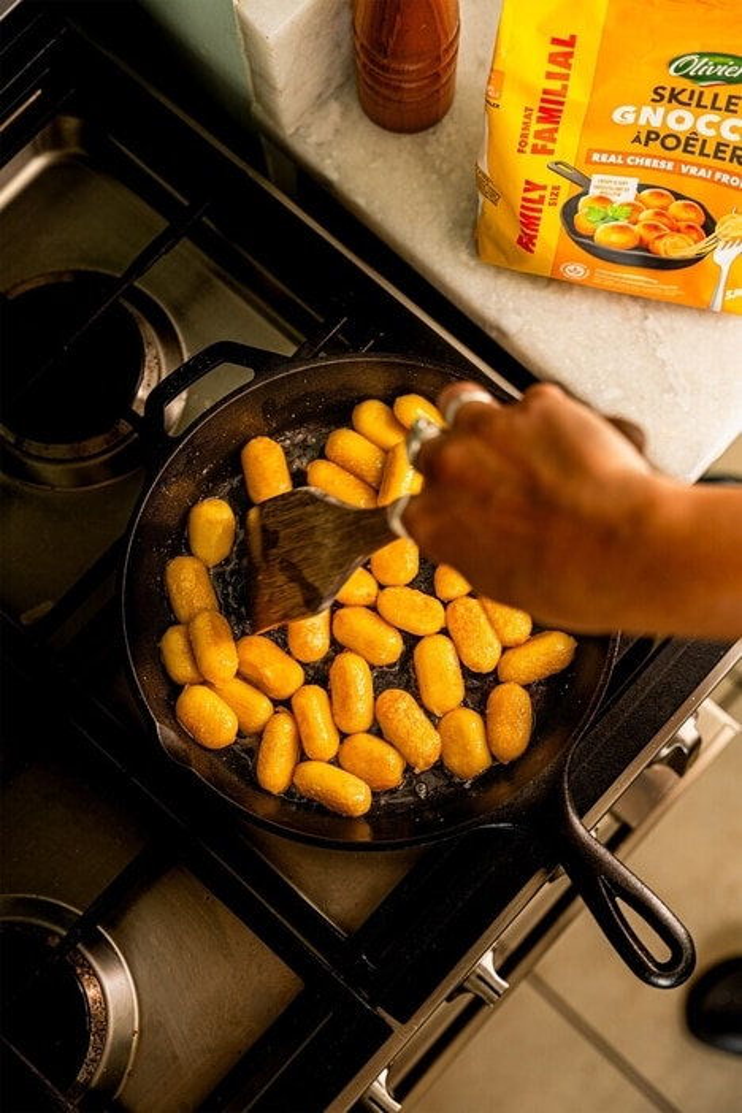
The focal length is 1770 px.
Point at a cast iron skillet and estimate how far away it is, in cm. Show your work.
Pixel: (432, 793)
Endpoints: (151, 398), (650, 983)
Span in pixels = √((650 − 151)² + (983 − 398)²) = 769 px
Physical span ≈ 44.0 cm
Distance from the camera = focal length × physical span / span in pixels = 1770 × 44.0 / 769 = 101.3 cm
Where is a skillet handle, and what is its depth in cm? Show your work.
Pixel: (631, 893)
Endpoints: (563, 787), (682, 982)
Span in pixels = √((682 − 563)² + (982 − 787)²) = 228 px
Physical span ≈ 12.2 cm
Distance from the camera = focal length × physical span / span in pixels = 1770 × 12.2 / 228 = 94.7 cm
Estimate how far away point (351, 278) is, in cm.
105.1
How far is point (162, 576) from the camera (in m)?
1.05
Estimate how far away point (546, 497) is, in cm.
70.2
